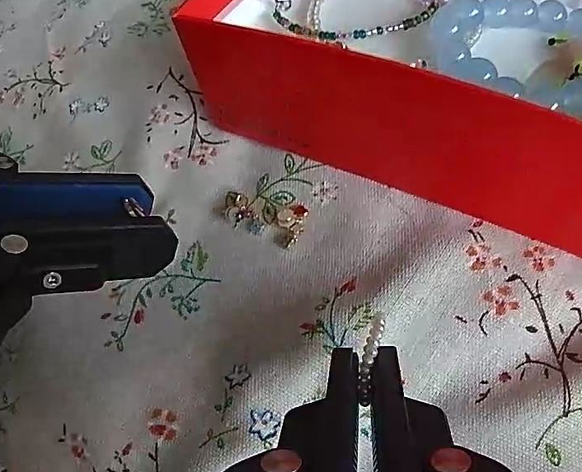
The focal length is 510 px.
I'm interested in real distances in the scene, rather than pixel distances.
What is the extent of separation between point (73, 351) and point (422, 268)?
126 millimetres

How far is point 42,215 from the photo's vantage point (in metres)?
0.137

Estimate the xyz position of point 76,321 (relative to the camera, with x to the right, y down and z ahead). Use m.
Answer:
(-0.081, 0.031, 0.176)

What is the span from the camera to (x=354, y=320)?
154 millimetres

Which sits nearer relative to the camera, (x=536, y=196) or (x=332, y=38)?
(x=536, y=196)

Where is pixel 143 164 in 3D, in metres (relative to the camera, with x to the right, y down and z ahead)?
(-0.064, -0.030, 0.209)

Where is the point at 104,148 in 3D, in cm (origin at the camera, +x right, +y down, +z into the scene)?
(-8.6, -3.9, 21.9)

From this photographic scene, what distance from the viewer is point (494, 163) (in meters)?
0.136

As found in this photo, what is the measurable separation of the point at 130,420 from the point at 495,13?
0.603ft

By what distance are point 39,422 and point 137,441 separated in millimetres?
41

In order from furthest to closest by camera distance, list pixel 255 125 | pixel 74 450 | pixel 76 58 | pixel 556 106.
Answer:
1. pixel 76 58
2. pixel 255 125
3. pixel 74 450
4. pixel 556 106

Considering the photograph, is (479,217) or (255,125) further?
(255,125)

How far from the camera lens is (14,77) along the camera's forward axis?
0.261 metres

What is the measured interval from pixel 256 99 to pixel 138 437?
4.74 inches

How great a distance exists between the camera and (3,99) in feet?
0.834

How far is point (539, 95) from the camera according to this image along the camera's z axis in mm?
131

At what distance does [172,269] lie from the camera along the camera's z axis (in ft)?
0.602

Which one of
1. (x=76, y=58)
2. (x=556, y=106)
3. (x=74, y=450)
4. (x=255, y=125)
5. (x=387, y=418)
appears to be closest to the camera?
(x=387, y=418)

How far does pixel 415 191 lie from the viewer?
0.556ft

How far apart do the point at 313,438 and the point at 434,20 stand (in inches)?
5.35

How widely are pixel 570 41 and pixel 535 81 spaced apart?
0.087 feet

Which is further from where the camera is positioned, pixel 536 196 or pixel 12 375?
pixel 12 375

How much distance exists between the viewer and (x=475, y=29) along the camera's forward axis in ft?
0.501
